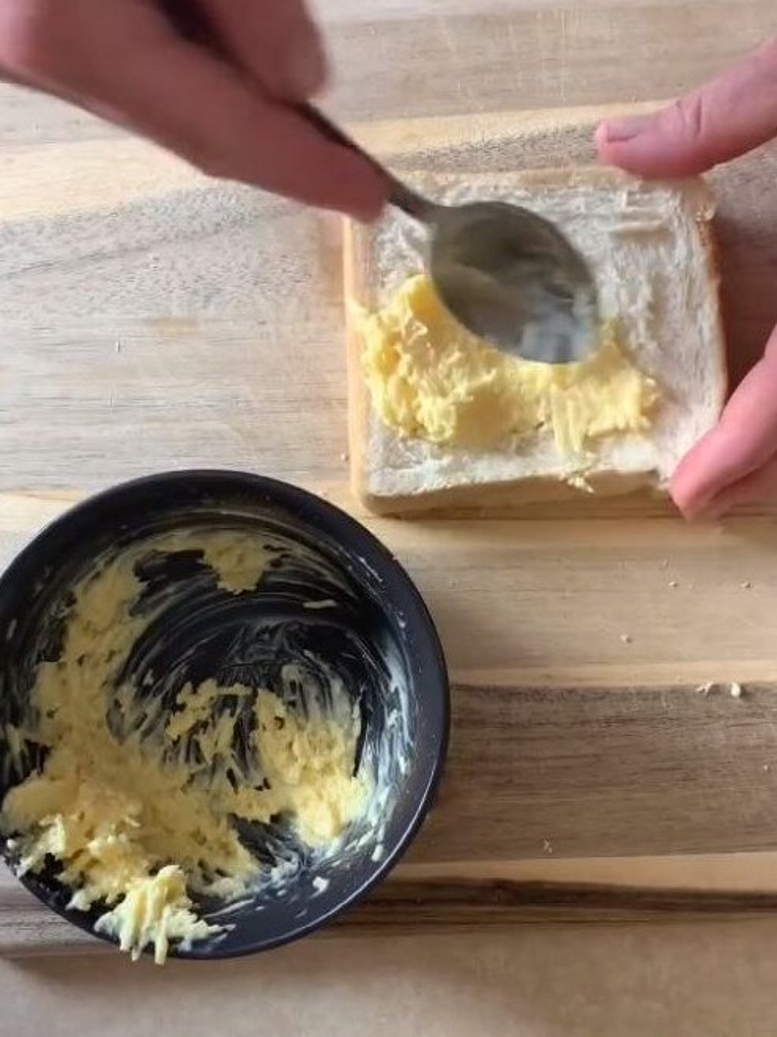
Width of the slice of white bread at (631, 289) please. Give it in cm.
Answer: About 11.0 centimeters
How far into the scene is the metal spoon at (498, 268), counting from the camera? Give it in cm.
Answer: About 58.3 centimeters
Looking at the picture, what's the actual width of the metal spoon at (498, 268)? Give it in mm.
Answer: About 37 millimeters
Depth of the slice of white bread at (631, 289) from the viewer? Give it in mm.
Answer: About 611 millimeters
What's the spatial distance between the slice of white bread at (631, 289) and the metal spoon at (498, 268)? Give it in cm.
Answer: About 4.9 centimeters
